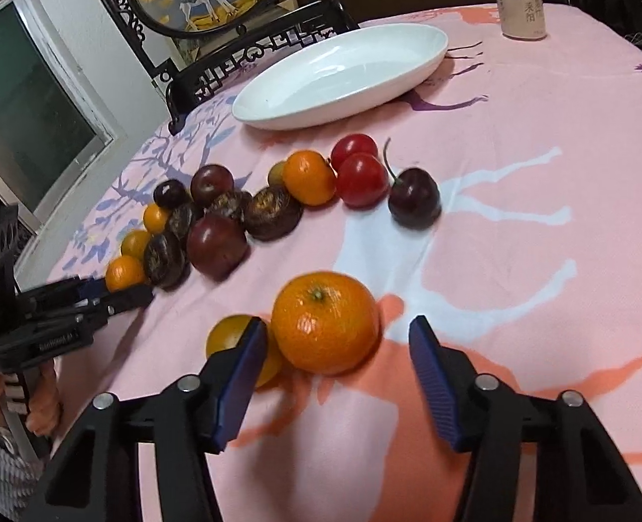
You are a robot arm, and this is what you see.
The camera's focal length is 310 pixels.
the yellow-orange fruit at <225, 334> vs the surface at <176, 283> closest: The yellow-orange fruit at <225, 334>.
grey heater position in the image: Can't see any grey heater.
